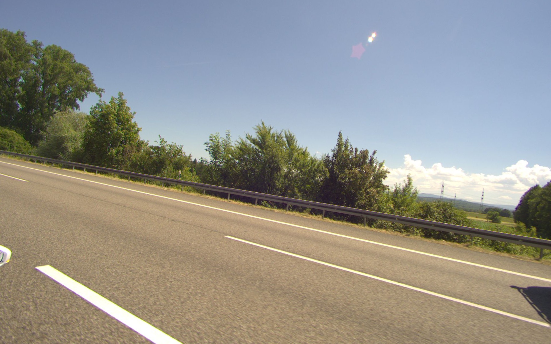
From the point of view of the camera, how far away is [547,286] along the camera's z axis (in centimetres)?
625

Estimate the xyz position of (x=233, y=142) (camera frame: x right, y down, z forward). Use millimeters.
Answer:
(-3245, -2699, 21364)

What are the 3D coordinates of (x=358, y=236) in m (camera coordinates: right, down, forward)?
(2.79, 1.88, 9.70)

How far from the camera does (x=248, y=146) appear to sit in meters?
19.0

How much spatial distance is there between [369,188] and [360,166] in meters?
1.25

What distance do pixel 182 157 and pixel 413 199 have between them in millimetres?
18142

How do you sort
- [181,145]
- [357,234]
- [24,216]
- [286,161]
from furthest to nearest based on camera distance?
[181,145]
[286,161]
[357,234]
[24,216]

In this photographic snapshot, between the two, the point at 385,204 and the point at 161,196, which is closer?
the point at 161,196

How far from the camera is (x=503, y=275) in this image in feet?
22.3

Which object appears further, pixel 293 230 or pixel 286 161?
pixel 286 161

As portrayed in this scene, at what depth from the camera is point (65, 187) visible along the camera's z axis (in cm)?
1297

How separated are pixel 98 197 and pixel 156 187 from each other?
7.98 metres

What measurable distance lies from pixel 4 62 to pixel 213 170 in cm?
9862

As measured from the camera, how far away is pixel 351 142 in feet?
51.9

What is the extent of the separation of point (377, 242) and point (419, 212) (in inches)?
277

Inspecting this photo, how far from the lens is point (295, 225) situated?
410 inches

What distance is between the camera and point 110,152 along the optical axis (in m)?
27.9

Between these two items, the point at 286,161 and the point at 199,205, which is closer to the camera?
the point at 199,205

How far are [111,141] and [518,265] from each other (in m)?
30.9

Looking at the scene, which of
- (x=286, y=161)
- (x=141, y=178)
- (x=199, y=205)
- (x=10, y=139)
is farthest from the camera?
(x=10, y=139)

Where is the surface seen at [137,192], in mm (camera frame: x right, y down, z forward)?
(-7421, 636, 15136)

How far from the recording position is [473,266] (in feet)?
24.0

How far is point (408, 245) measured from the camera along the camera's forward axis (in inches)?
364
